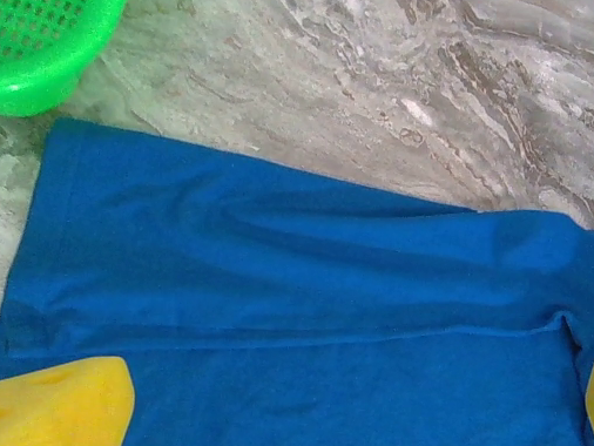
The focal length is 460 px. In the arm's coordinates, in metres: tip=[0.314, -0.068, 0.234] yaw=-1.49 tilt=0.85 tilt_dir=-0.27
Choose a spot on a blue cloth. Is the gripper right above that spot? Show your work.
Blue cloth: at (318, 332)
Going straight down, the gripper lands at: (234, 378)
Offset right in the picture ≈ 0.053 m
Offset up in the picture ≈ 0.029 m
Picture right, in the arm's axes = (cos(yaw), sin(yaw)) = (cos(-1.49), sin(-1.49)) = (0.081, -0.997)
Picture up, in the arm's axes = (-sin(yaw), cos(yaw)) = (0.997, 0.081)
Move = offset right × picture right + offset up × picture up = 0.053 × (0.081, -0.997) + 0.029 × (0.997, 0.081) = (0.033, -0.050) m
New position = tip + move = (0.314, -0.068) + (0.033, -0.050) = (0.347, -0.118) m
Length of the move = √(0.033² + (-0.050)²) = 0.060 m
Lined up (within 0.02 m)? 0.060 ≥ 0.02, so no
